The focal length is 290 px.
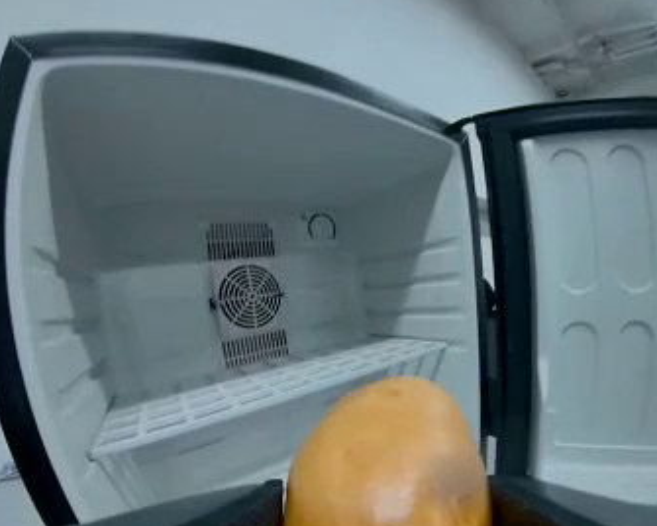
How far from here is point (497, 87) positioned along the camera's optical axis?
172.0cm

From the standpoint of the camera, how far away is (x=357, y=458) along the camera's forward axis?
6.8cm

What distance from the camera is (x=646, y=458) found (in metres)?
0.161

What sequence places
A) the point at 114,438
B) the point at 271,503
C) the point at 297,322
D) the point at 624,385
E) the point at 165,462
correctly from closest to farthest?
the point at 271,503, the point at 114,438, the point at 624,385, the point at 165,462, the point at 297,322

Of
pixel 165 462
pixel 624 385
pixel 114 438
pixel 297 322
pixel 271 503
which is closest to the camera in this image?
pixel 271 503

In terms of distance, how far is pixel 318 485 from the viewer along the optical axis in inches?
2.58

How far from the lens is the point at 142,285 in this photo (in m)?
0.324

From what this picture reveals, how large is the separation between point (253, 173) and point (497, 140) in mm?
261

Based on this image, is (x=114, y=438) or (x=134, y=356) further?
(x=134, y=356)

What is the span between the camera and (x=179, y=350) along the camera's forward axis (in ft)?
1.085

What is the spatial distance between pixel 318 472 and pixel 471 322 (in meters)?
0.288

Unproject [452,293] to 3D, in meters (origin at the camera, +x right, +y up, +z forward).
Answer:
(0.144, -0.032, 0.326)

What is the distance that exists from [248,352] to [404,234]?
0.256 m

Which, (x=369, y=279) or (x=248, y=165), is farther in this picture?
(x=369, y=279)

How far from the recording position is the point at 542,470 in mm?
223

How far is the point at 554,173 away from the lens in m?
0.252

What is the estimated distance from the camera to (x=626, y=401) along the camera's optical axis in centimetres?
18.9

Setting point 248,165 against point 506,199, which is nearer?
point 506,199

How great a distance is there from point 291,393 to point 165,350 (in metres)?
0.187

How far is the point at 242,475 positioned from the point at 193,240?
0.313 metres

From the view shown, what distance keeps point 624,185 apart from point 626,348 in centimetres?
16.7

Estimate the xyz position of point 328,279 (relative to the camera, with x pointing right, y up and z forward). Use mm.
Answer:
(0, -25, 452)

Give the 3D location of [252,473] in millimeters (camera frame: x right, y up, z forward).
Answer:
(-117, -280, 340)
